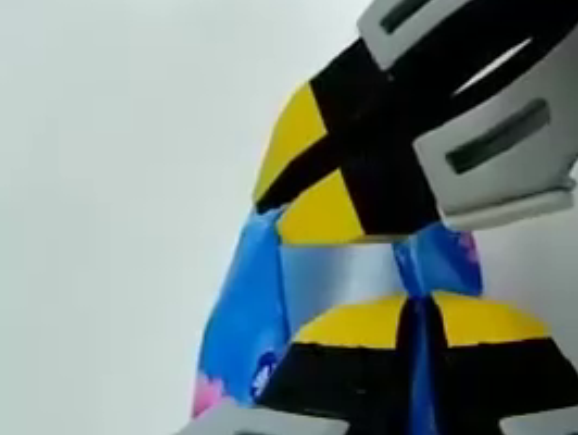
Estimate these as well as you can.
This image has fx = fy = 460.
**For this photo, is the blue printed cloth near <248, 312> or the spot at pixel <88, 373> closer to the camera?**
The blue printed cloth near <248, 312>.

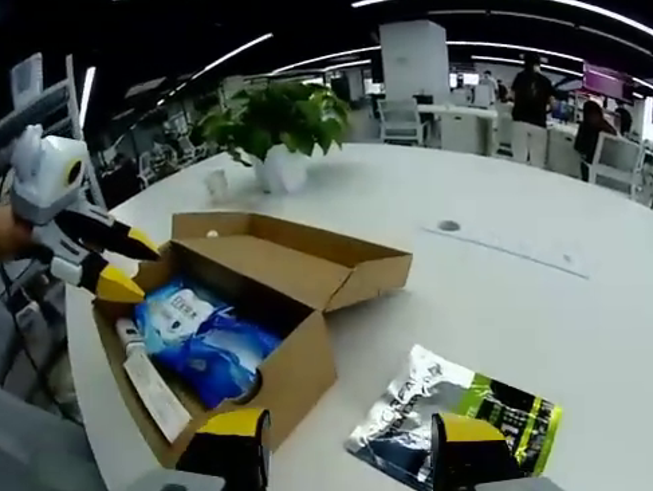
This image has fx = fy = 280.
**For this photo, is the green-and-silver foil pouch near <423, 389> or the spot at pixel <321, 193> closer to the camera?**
The green-and-silver foil pouch near <423, 389>.

